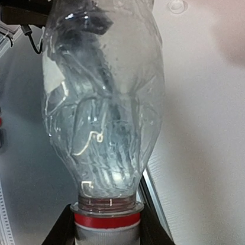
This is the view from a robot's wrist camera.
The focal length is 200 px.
How far does the pale screw cap near (106, 242) sit from the gripper fingertips?
A: 1.0 inches B: 0.5 inches
Answer: A
